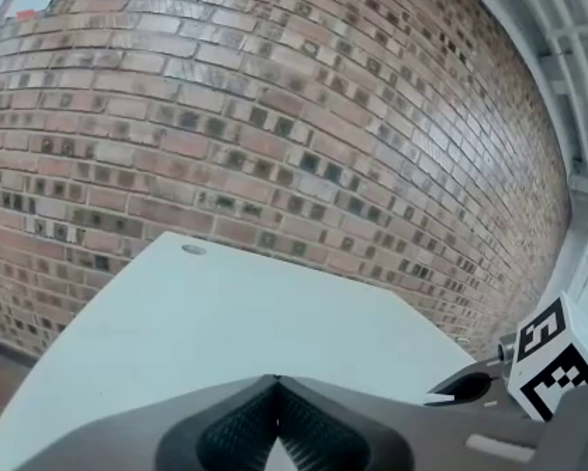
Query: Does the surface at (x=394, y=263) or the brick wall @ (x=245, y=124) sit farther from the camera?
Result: surface at (x=394, y=263)
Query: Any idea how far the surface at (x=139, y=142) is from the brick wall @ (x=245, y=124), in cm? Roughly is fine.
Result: 27
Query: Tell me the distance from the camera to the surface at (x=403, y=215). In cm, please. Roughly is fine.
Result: 72
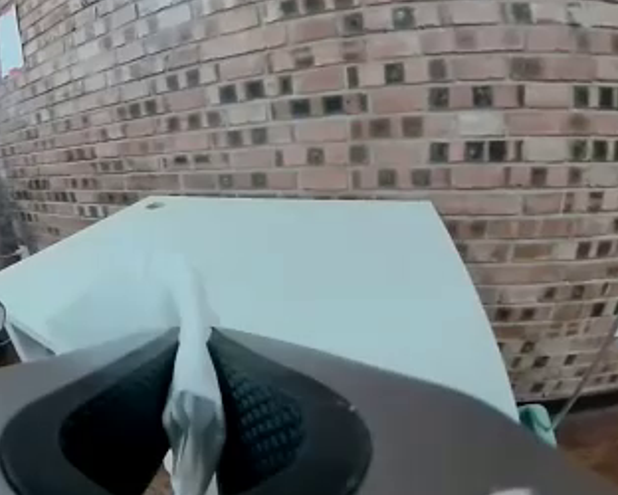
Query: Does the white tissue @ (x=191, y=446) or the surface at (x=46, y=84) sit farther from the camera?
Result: surface at (x=46, y=84)
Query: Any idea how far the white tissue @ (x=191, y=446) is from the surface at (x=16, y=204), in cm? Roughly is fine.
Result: 175
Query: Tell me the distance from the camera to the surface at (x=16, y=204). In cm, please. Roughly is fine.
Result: 105
